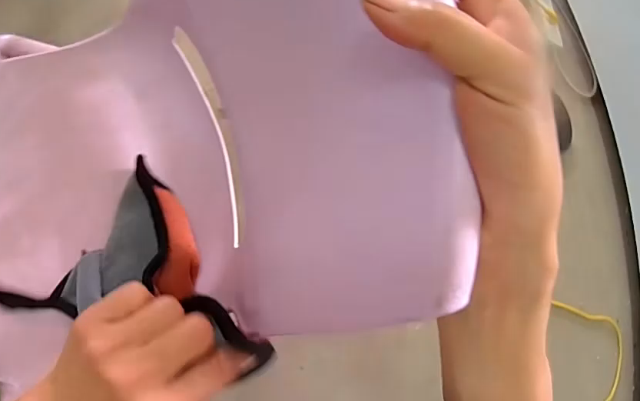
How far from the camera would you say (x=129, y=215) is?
31.8 cm

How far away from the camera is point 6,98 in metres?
0.32

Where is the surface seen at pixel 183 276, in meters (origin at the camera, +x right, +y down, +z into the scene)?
(-0.092, 0.051, 0.308)

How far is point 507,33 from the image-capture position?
153 mm

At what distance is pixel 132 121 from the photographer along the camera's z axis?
359mm

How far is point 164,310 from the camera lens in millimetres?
228

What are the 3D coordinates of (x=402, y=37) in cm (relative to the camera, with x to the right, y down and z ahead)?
(2.8, -5.3, 14.7)

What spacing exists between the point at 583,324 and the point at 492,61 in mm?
891

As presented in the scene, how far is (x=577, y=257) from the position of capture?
875 millimetres

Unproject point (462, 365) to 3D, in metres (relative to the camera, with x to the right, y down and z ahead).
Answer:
(0.077, 0.083, 0.230)

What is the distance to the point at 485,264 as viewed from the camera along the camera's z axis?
17.0 cm

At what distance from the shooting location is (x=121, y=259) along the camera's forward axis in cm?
29.7

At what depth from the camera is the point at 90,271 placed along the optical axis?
0.948 feet
